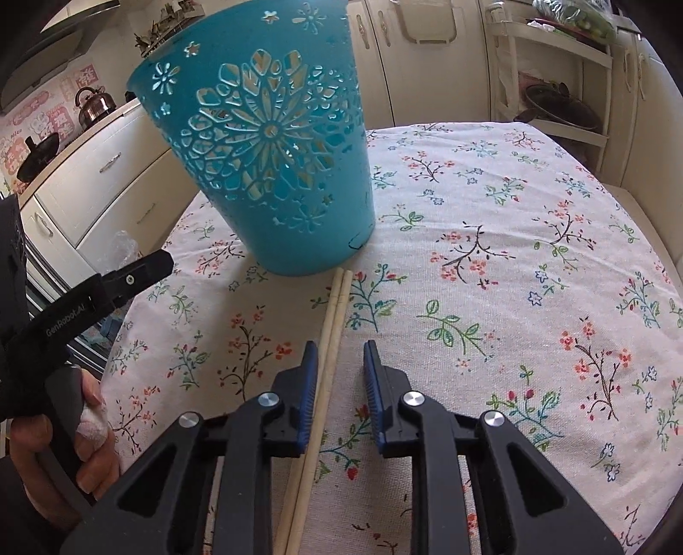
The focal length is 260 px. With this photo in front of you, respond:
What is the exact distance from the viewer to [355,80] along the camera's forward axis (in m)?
0.11

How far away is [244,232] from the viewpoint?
148mm

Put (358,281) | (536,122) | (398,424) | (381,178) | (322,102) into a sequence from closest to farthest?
(398,424), (322,102), (358,281), (381,178), (536,122)

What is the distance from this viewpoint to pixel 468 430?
0.222 ft

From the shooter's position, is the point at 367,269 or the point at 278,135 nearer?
the point at 278,135

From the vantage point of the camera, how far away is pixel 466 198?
185mm

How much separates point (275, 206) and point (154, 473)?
12.6 centimetres

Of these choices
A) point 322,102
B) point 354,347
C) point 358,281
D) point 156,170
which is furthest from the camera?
point 156,170

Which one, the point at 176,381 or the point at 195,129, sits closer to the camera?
the point at 195,129

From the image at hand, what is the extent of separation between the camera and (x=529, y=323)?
0.12 m

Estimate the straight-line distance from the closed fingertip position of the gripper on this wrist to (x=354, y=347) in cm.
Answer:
0.9

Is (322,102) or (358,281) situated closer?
(322,102)

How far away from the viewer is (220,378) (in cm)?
14.0

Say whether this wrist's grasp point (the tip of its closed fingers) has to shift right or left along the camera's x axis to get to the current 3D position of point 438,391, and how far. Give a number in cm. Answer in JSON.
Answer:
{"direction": "right", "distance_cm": 4.3}

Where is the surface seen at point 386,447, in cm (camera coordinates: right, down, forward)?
(1.2, 4.6, 6.4)

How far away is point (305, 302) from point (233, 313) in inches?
2.11

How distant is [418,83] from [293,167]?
90.0cm

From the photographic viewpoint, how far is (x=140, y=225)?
96.0cm

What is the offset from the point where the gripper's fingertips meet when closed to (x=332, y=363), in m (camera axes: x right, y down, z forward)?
(-0.006, 0.004, 0.002)

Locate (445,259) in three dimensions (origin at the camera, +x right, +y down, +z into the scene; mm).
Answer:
(64, -16, 155)

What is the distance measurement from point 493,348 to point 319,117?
138mm

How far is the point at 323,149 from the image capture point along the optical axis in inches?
4.48

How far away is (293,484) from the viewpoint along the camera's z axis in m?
0.09

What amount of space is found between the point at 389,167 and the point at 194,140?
0.19 meters

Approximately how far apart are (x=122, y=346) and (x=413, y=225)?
0.27 meters

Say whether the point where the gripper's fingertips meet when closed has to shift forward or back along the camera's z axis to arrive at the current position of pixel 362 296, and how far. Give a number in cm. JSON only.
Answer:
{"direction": "forward", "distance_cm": 2.5}

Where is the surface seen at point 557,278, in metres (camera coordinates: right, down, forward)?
(0.134, -0.005, 0.123)
